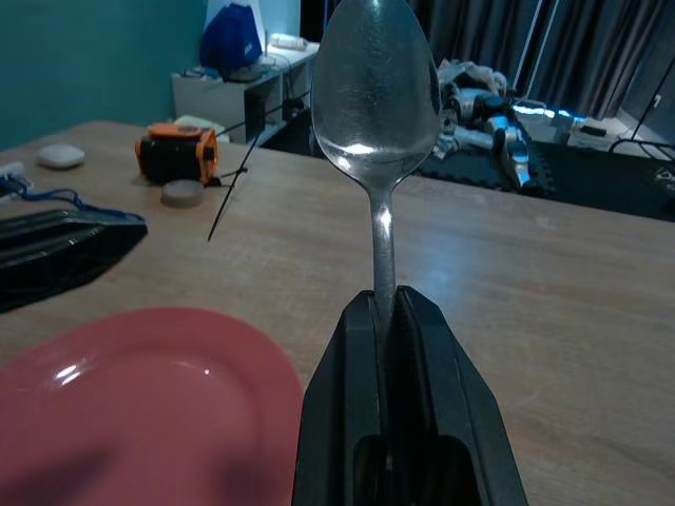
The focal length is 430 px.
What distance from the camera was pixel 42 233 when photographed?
145 millimetres

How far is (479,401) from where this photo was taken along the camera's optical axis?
0.070m

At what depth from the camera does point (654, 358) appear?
34.4 cm

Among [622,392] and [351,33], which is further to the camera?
[622,392]

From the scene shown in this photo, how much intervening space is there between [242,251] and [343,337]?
36.0 centimetres

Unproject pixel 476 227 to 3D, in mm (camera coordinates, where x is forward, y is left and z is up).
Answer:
(514, -168, 29)

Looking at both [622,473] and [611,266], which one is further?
[611,266]

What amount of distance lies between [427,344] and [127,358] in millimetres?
275

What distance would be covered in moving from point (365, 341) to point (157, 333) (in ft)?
0.873

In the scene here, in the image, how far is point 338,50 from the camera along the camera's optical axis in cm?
13.3

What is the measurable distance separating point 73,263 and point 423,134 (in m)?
0.126

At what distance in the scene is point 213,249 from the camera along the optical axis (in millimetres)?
430

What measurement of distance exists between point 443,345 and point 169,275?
354 mm

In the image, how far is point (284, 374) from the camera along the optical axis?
288mm

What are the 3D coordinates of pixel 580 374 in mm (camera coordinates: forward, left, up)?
(323, -185, -94)

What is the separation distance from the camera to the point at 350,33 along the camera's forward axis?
0.132 meters

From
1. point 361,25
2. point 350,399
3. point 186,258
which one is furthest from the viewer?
point 186,258

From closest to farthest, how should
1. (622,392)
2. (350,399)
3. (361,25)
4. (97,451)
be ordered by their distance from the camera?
(350,399), (361,25), (97,451), (622,392)

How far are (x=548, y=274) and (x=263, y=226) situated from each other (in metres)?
0.307

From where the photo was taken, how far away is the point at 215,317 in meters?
0.324

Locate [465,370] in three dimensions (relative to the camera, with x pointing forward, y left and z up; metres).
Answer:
(0.075, -0.023, -0.021)

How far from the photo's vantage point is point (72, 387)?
274 millimetres

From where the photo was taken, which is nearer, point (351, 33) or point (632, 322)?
point (351, 33)
